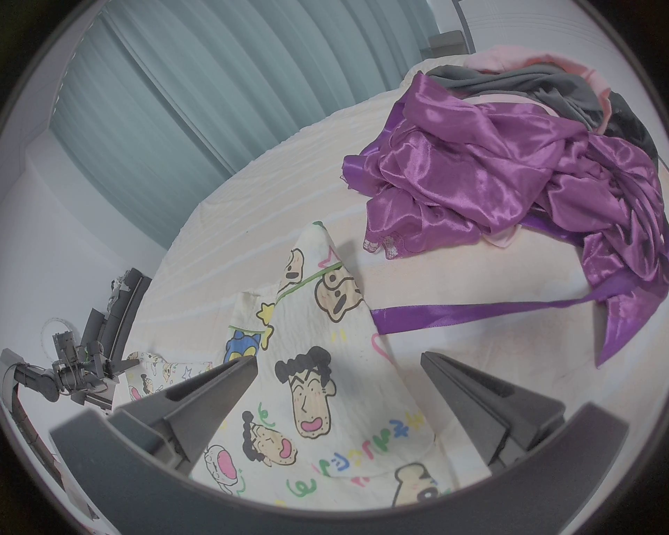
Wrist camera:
Is point (x=361, y=396) further back in the scene than point (x=186, y=192)?
a: Yes
b: No

b

Between point (x=483, y=175) and point (x=257, y=266), which is further from where the shot was taken?
a: point (x=257, y=266)
b: point (x=483, y=175)

a

Answer this for the image: point (x=249, y=121) closer to the camera than point (x=292, y=274)?
a: No
b: Yes

a

Checking: how far is point (x=467, y=289) from my camera right now?
a: 29.4 centimeters
b: 10.4 centimeters
c: 14.7 centimeters
d: 20.8 centimeters

b

